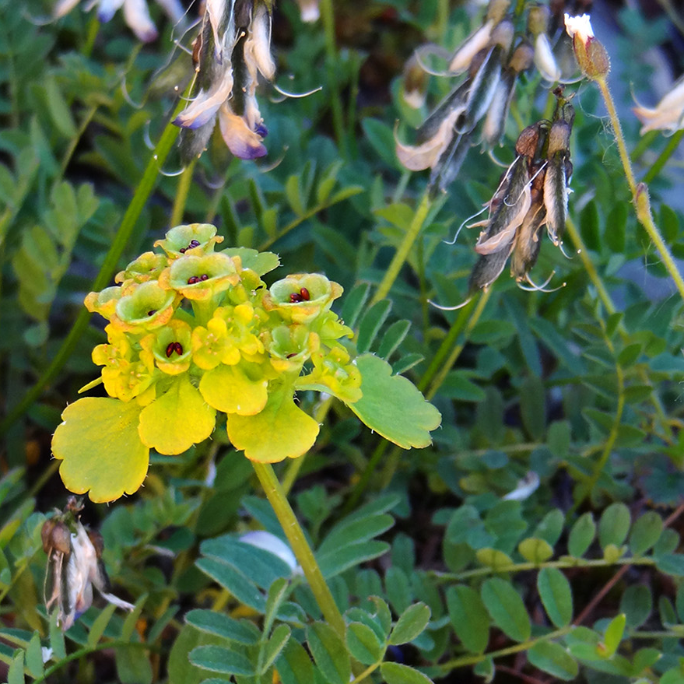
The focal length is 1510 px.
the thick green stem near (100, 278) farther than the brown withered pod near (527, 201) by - 3.5 centimeters
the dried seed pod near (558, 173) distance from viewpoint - 14.5 centimeters
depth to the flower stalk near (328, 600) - 15.9 centimeters
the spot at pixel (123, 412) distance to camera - 13.9 centimeters
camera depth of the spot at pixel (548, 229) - 14.7 centimeters
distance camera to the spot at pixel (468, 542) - 18.0 centimeters
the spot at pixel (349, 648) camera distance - 15.4 centimeters
